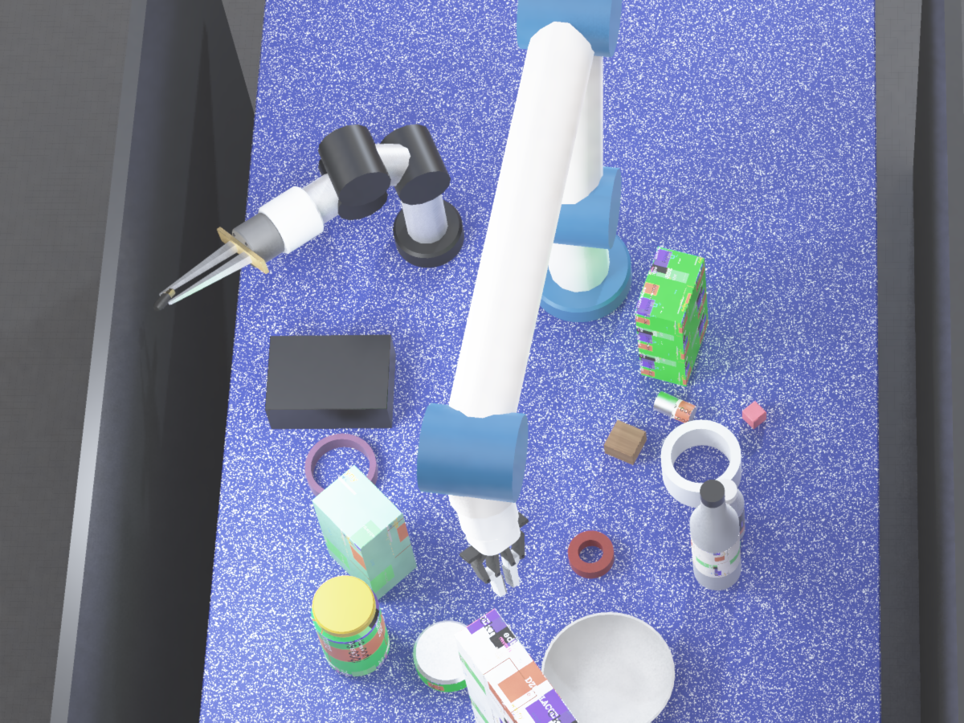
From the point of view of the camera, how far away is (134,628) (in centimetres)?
423.4

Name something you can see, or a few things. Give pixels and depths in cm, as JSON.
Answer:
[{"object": "bowl", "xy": [610, 669], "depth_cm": 408.8}, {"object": "can", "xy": [439, 657], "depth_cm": 408.2}]

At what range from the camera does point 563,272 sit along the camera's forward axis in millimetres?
4263

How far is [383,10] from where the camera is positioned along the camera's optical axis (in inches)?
179.87

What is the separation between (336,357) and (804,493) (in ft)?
2.050

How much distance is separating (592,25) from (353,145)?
391 millimetres

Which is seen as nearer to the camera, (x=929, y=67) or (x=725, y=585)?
(x=725, y=585)

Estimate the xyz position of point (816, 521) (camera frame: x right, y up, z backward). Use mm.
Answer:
(421, -202, -4159)

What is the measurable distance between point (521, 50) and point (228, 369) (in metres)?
0.728

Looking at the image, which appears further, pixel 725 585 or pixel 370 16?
pixel 370 16

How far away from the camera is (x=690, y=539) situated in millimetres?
4163

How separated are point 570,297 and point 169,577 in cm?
67.6

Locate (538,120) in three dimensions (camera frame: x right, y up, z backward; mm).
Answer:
(67, 283, -3892)

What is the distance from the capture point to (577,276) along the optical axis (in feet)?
13.988

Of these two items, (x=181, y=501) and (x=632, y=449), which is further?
(x=181, y=501)

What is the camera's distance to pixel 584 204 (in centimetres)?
412.1

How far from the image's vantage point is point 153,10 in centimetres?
435.2

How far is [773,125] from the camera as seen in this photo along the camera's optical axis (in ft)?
14.529
